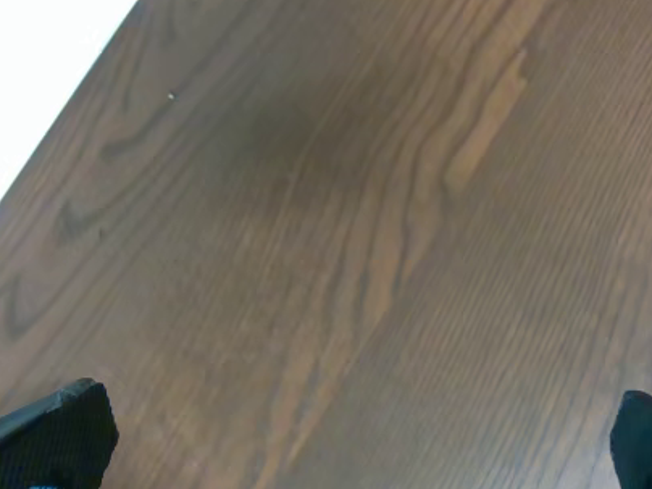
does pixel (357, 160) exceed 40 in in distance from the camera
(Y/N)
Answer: N
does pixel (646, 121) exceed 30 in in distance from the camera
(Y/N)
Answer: N
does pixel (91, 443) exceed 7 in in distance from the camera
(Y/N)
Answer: N
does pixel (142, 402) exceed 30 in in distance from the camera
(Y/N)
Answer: N
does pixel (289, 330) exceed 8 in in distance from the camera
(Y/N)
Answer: Y
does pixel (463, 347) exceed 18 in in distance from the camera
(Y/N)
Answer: N
